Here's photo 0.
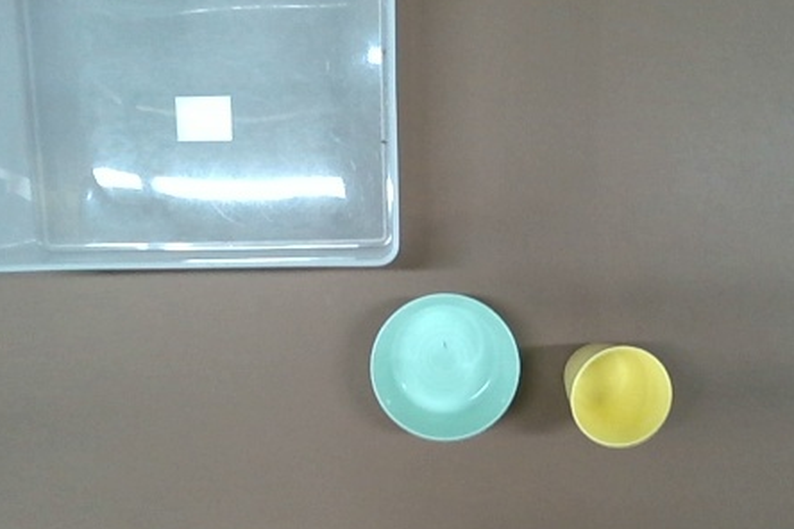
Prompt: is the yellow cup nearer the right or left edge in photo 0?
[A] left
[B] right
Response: B

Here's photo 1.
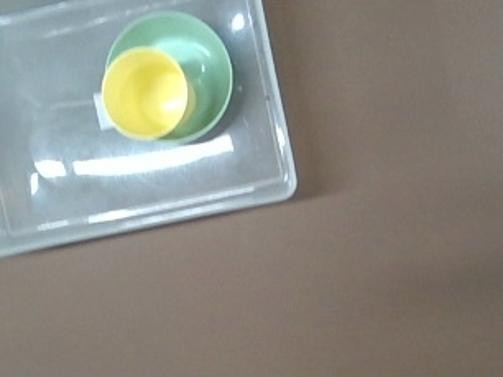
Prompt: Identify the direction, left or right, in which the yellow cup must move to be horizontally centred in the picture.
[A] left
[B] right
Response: B

